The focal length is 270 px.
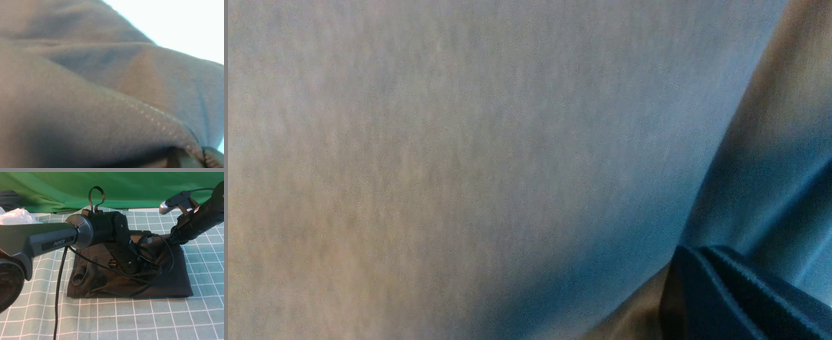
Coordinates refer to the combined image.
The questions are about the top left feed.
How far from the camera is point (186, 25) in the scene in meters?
0.217

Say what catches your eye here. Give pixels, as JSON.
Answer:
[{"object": "stitched hem", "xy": [154, 121]}]

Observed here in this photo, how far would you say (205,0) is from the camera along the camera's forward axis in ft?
0.729

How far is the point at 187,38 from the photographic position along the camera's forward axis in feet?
0.704

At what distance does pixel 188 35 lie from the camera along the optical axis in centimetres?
21.5
